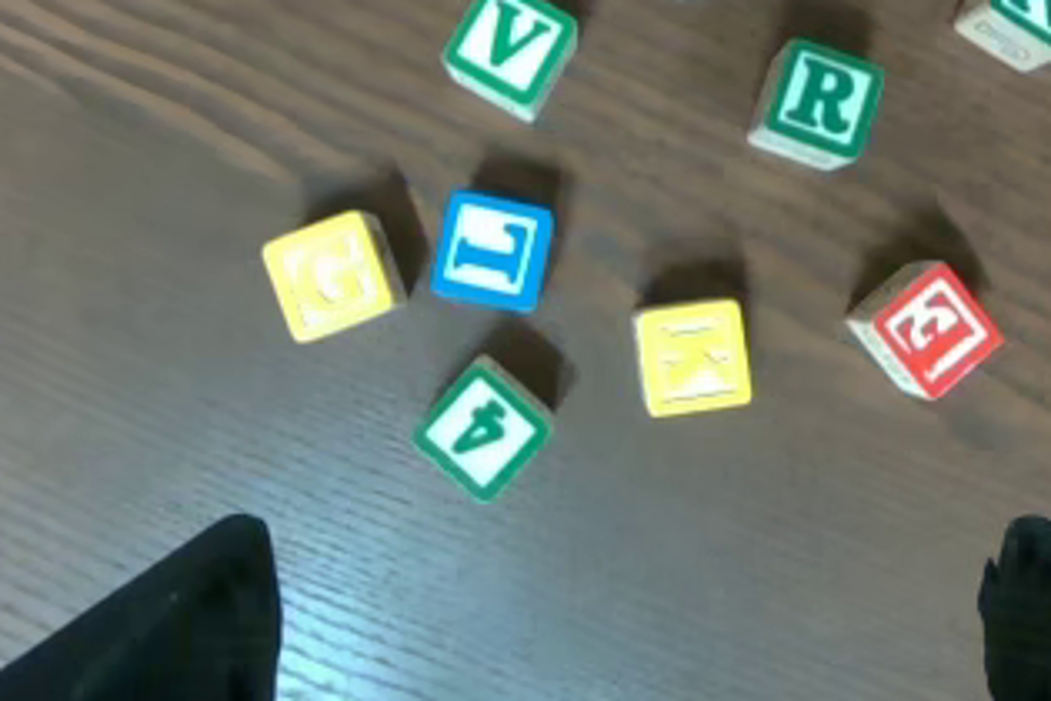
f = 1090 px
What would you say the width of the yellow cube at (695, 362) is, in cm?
3.0 centimeters.
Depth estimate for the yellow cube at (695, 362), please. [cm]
31.4 centimeters.
